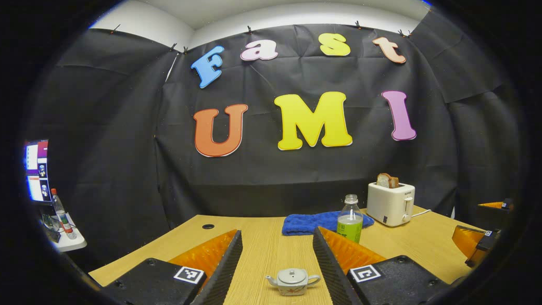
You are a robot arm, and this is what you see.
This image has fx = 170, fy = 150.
- The lidded teapot at (x=292, y=281) is how far from the camera?
A. 201 mm B. 111 mm
- A. 201 mm
- How far does point (x=251, y=224) lie from the point of view of this shot?
A. 1378 mm B. 634 mm
- B. 634 mm
- How far is point (x=372, y=207) from me, looking through this camera?
A. 268 mm B. 1109 mm C. 545 mm
- C. 545 mm
- closest to cam between point (x=270, y=63) and point (x=310, y=178)?
A. point (x=310, y=178) B. point (x=270, y=63)
- A. point (x=310, y=178)
- depth from camera for point (x=193, y=99)
A. 856 mm B. 1768 mm
- A. 856 mm
- What's the camera depth reading for point (x=355, y=75)?
A. 390 mm B. 1353 mm C. 726 mm
- C. 726 mm
- please estimate depth for point (x=402, y=200)
A. 668 mm B. 137 mm C. 233 mm D. 394 mm
- D. 394 mm
